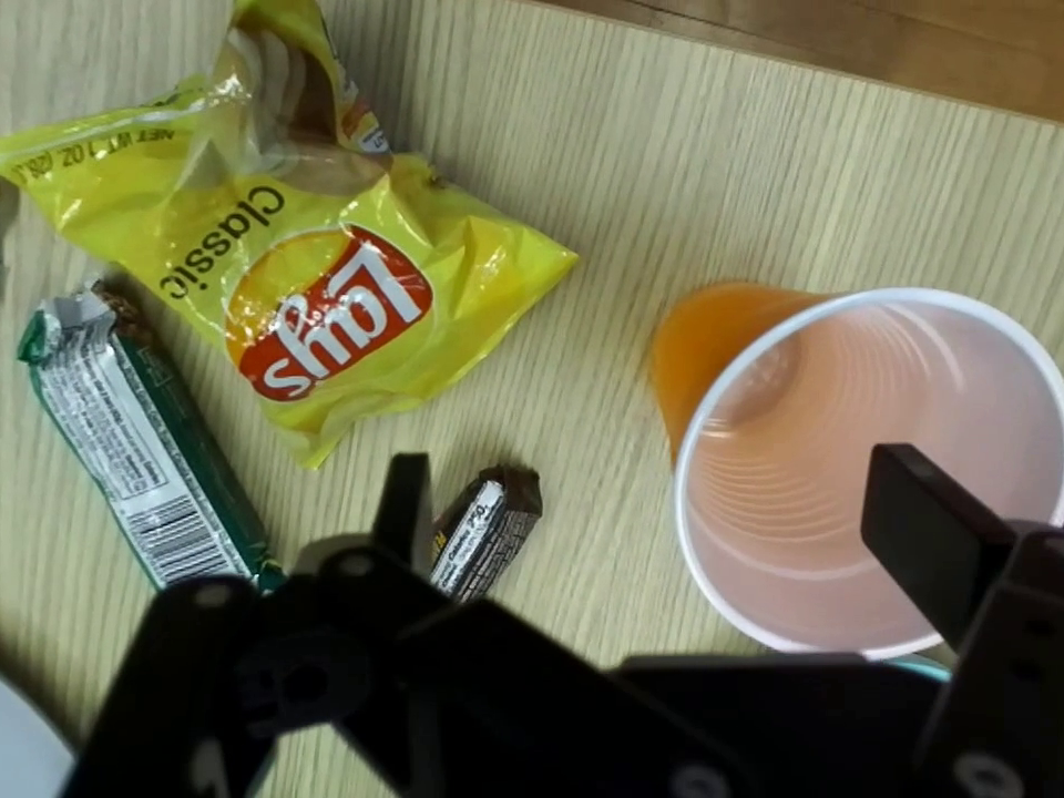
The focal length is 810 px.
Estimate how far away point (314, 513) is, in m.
0.31
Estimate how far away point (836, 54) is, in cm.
88.6
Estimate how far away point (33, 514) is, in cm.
31.2
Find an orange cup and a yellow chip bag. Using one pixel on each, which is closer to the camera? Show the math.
Orange cup: pixel (802, 378), depth ≈ 28.9 cm
Yellow chip bag: pixel (339, 267), depth ≈ 22.4 cm
Compare the depths: 22.4 < 28.9
Closer to the camera: yellow chip bag
